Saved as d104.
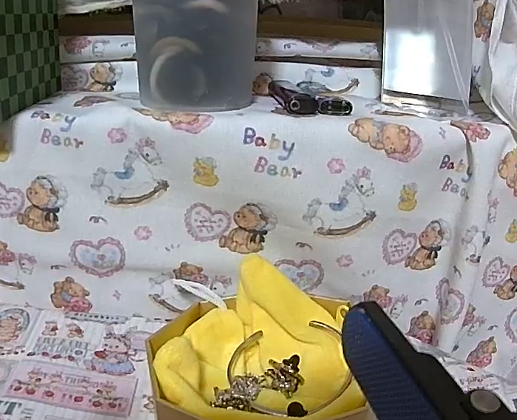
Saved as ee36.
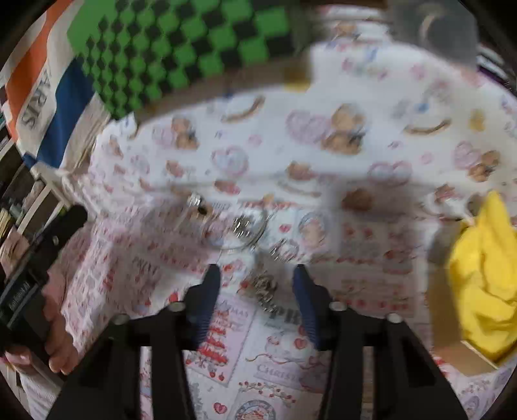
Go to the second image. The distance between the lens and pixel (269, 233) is 18.3 cm.
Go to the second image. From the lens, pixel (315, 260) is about 15.3 cm away.
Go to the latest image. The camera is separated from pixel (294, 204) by 19.1 cm.
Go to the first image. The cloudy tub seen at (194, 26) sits 25.4 cm from the camera.
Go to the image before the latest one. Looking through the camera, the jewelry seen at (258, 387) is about 22.6 cm away.
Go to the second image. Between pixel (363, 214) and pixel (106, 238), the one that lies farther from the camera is pixel (106, 238).
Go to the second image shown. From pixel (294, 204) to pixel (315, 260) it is 6.2 cm.
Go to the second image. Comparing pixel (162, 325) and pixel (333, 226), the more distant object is pixel (333, 226).
